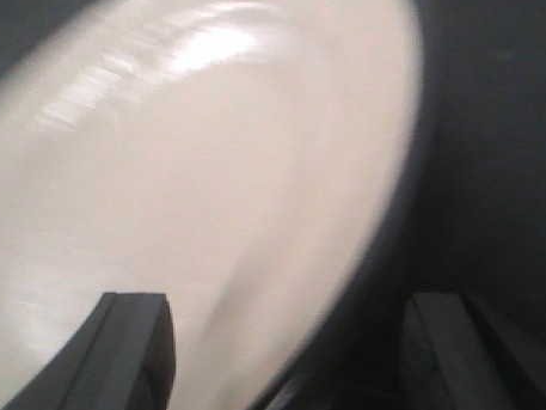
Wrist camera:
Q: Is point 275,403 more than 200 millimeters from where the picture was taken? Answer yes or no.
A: No.
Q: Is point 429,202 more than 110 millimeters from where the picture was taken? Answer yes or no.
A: Yes.
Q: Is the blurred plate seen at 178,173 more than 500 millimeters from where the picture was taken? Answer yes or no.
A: No.
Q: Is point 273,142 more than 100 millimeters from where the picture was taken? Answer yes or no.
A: Yes.
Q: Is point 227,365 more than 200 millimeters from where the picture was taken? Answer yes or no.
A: No.
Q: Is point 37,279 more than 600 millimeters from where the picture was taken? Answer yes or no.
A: No.
